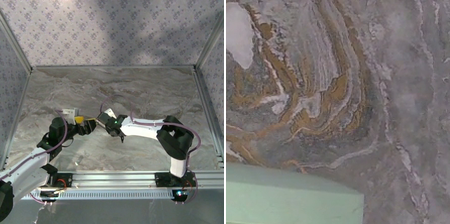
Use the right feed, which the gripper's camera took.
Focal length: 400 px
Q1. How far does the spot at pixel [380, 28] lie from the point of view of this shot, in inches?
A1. 5.9 inches

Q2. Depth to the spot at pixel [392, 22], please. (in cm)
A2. 15.3 centimeters

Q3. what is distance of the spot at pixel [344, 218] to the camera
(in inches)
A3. 3.3 inches

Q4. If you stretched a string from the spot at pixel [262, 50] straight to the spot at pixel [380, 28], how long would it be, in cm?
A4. 4.5 centimeters

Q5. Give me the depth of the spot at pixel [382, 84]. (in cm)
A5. 14.8 centimeters

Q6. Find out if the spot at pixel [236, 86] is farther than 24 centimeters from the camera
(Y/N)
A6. N

